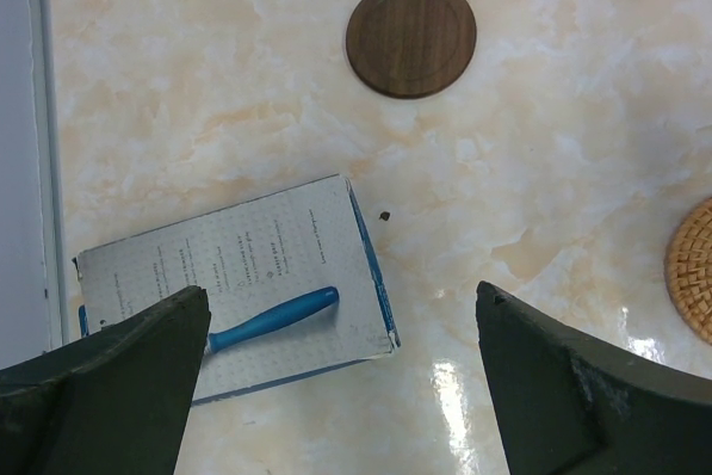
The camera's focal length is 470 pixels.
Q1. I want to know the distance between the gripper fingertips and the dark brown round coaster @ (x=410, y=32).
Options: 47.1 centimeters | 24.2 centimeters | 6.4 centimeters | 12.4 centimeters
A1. 24.2 centimeters

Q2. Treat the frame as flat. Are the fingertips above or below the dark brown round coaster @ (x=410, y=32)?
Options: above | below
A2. below

